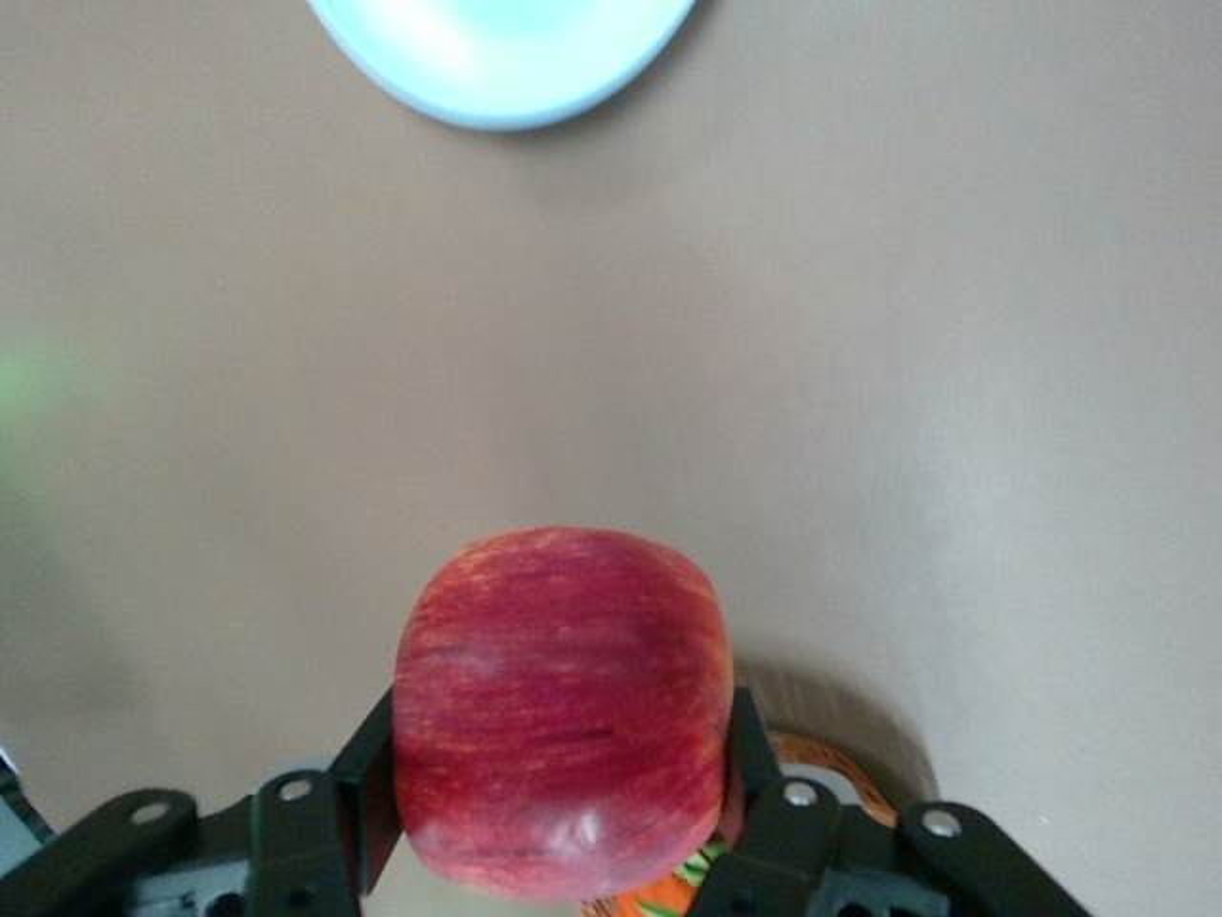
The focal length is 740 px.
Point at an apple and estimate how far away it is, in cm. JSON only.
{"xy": [562, 698], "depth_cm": 12.3}
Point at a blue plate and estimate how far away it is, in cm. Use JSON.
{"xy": [489, 65], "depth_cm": 33.0}
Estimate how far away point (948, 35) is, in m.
0.30
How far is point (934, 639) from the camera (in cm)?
41.3
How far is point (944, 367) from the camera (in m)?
0.35
